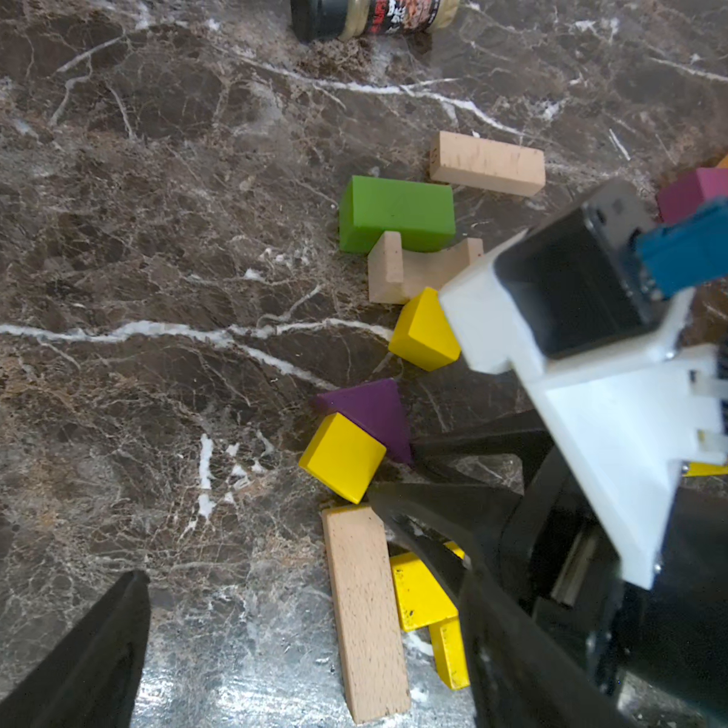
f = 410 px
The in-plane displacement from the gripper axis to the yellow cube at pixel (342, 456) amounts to 0.7in to the right and 1.5in down.
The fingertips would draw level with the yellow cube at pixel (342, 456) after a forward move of 3.7in.
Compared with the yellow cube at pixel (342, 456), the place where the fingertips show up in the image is lower.
